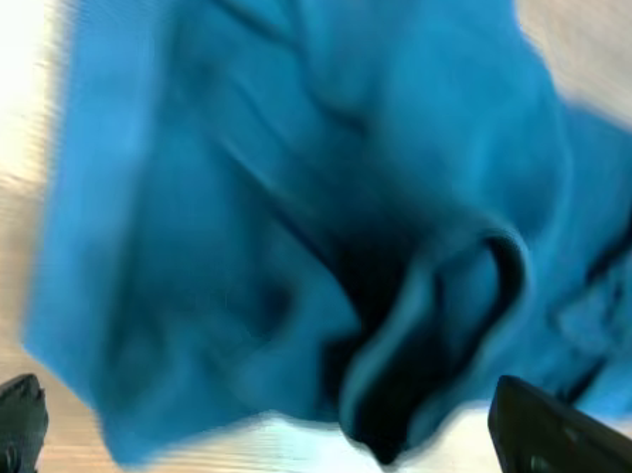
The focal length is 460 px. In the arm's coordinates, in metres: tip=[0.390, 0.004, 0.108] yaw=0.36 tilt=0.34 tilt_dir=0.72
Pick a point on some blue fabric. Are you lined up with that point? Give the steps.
Blue fabric: pixel (360, 231)
Going straight down, the gripper lands at: (185, 230)
Gap right in the picture ≈ 0.071 m
Gap up in the picture ≈ -0.001 m
Picture right, in the arm's axes = (cos(yaw), sin(yaw)) = (cos(0.36), sin(0.36)) = (0.936, 0.352)
Picture up, in the arm's axes = (-sin(yaw), cos(yaw)) = (-0.352, 0.936)
Move = gap right · picture right + gap up · picture up = 0.071 · (0.936, 0.352) + (-0.001) · (-0.352, 0.936) = (0.067, 0.024) m
Target = tip + move = (0.390, 0.004) + (0.067, 0.024) = (0.457, 0.028) m
Length of the move = √(0.067² + 0.024²) = 0.071 m
Lined up (within 0.02 m)? 0.071 ≥ 0.02, so no
